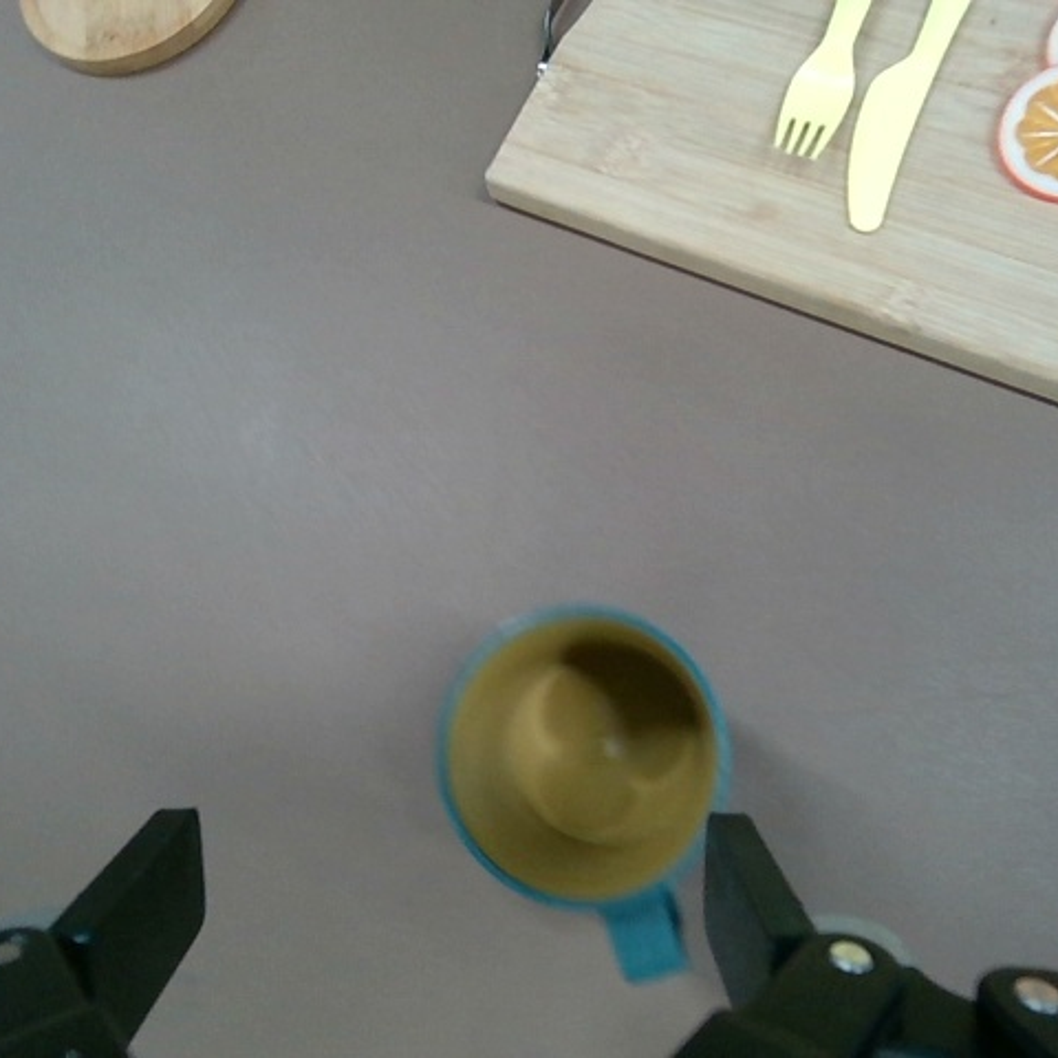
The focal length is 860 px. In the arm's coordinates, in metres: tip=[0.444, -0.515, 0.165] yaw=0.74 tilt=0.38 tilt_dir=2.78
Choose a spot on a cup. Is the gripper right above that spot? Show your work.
Cup: at (583, 754)
Going straight down, the gripper lands at: (561, 810)
Offset right in the image ≈ 0.009 m
Offset up in the image ≈ 0.020 m
Image right, in the arm's axes = (cos(yaw), sin(yaw)) = (cos(0.74), sin(0.74)) = (0.738, 0.674)
Image up, in the arm's axes = (-sin(yaw), cos(yaw)) = (-0.674, 0.738)
Move = offset right × image right + offset up × image up = 0.009 × (0.738, 0.674) + 0.020 × (-0.674, 0.738) = (-0.007, 0.021) m
Target = tip + move = (0.444, -0.515) + (-0.007, 0.021) = (0.437, -0.494) m
Distance to move = √((-0.007)² + 0.021²) = 0.022 m
Lined up (within 0.02 m)? 0.022 ≥ 0.02, so no
